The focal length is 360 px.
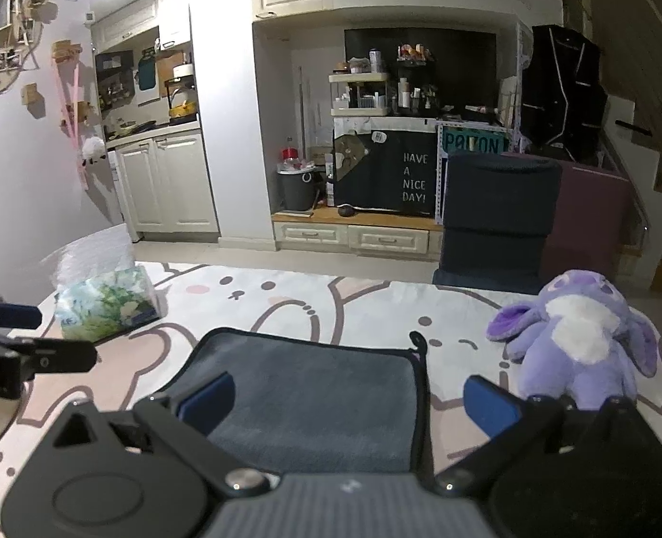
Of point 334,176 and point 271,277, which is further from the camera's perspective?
point 334,176

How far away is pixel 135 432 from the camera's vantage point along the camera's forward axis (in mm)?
77

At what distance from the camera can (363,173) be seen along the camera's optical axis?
2066 millimetres

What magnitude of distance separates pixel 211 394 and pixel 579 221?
1867 millimetres

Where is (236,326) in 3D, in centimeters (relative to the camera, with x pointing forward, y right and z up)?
(50.1, -13.7, -8.2)

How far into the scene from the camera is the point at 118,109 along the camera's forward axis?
268.1 cm

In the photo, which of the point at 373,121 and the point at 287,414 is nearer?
the point at 287,414

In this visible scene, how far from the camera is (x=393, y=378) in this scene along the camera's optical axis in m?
0.381

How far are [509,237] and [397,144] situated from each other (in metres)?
1.059

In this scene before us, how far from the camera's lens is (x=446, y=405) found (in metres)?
0.352

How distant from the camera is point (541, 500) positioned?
41 mm

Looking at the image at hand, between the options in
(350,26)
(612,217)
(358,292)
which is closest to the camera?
(358,292)

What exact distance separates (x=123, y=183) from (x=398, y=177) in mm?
2134

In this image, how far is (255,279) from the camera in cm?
61.0

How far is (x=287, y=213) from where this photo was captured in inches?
89.61

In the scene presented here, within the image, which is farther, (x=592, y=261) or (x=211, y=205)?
(x=211, y=205)

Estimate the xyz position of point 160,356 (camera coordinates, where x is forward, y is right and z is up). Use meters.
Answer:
(0.449, -0.241, -0.119)

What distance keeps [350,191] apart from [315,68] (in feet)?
2.993

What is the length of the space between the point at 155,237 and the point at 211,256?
75.7 centimetres

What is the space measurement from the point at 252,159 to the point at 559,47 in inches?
73.46

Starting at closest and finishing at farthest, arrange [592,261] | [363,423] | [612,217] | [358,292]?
[363,423] < [358,292] < [612,217] < [592,261]

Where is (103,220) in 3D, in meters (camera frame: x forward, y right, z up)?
(1.082, -0.819, 0.186)

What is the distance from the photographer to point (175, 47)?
1904 millimetres
